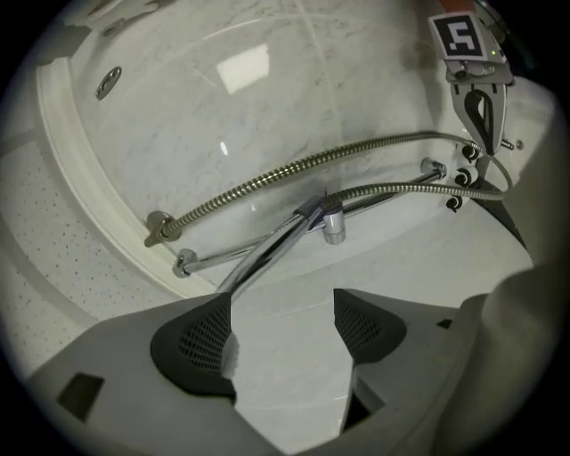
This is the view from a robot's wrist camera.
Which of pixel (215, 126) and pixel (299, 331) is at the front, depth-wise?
pixel (215, 126)
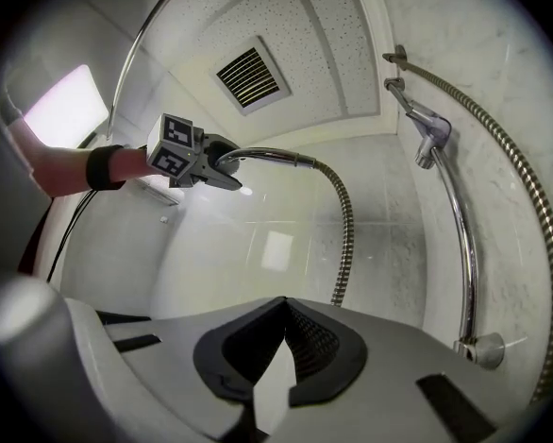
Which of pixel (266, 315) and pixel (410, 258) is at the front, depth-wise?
pixel (266, 315)
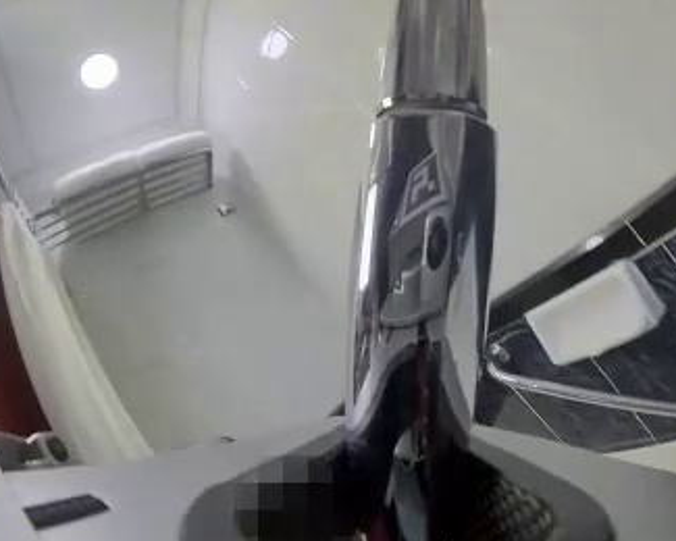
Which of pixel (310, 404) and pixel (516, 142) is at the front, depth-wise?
pixel (516, 142)
